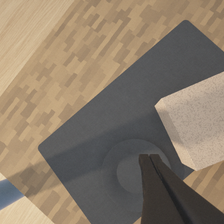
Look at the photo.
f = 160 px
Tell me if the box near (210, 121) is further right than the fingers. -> yes
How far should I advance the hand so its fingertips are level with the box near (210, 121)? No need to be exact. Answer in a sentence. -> Depth-wise, along the approach, the box near (210, 121) lies in front of the fingers by 0.15 m.
